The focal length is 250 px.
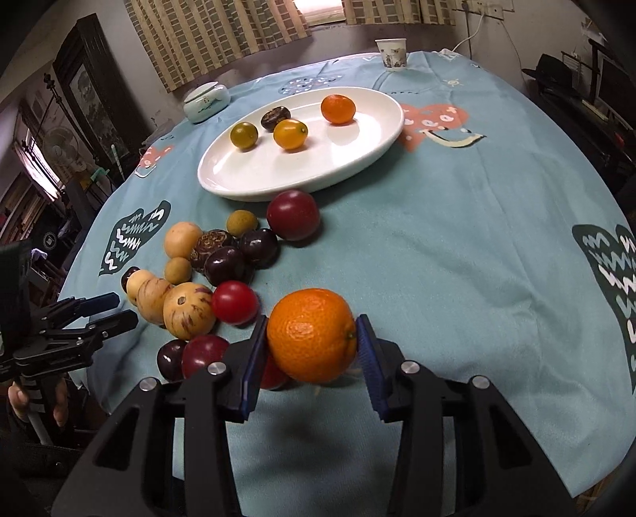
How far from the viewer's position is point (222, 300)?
153 millimetres

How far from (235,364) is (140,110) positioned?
1955 millimetres

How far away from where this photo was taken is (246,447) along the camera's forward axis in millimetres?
110

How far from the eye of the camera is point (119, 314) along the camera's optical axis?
0.525 ft

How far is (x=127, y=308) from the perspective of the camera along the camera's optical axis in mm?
211

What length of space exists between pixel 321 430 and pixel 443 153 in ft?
0.85

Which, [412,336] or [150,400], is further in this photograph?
[412,336]

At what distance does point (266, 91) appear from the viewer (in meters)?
0.52

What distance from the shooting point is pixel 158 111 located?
3.887 feet

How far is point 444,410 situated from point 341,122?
1.018 ft

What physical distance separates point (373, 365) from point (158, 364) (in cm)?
14.7

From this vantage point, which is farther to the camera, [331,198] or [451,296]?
[331,198]

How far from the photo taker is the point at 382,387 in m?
0.07

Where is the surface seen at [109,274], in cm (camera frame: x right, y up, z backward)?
(-28.9, -2.0, -25.5)

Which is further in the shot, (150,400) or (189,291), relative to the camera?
(189,291)

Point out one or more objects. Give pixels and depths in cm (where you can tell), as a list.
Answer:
- teal-clothed worktop (456,259): 14.4 cm
- white oval ceramic plate (357,151)
- round orange mandarin (312,335): 9.7 cm

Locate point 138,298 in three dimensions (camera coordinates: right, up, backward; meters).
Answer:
(-0.148, -0.032, -0.165)

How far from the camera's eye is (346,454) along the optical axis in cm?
9.8
